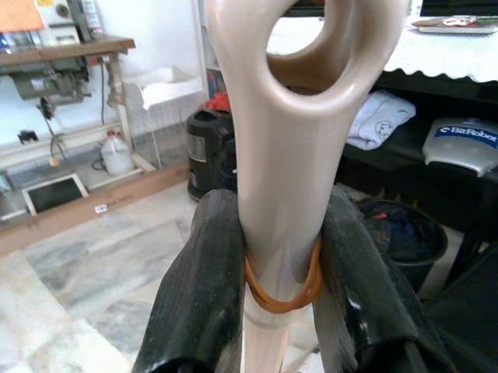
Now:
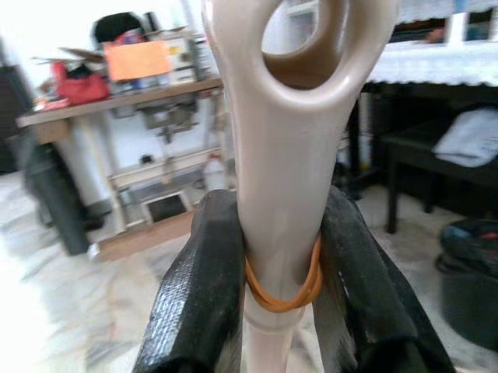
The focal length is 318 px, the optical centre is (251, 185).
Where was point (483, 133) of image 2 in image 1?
[378, 116]
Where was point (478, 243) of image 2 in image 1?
[371, 224]
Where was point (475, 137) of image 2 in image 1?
[370, 121]
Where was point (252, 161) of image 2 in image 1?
moved
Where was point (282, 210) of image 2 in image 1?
moved
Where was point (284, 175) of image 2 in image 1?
moved
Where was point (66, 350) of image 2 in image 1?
out of view
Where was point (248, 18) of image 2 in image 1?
moved
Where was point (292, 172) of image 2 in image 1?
moved
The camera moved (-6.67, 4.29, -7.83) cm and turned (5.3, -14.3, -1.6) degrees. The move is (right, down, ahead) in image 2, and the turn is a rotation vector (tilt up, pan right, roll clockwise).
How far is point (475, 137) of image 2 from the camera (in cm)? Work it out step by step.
In image 1: (370, 121)
Lens distortion: small
Corrected for the turn = (370, 121) rotated by (-5.3, 14.3, 1.6) degrees = (471, 149)
Disparity in y = 149 − 137 = 12 px
Pixels from centre = 149 − 185 = -36 px
Depth = (focal length × move down − pixels from centre × move ahead) / disparity = (318 × 4.29 − (-36) × (-7.83)) / 12 = (1364.22 − 281.88) / 12 = 1082.34 / 12 = 90.2 cm
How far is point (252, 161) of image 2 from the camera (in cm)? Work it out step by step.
In image 1: it moved, so can't triangulate
Depth by eye ≈ 6.4 cm
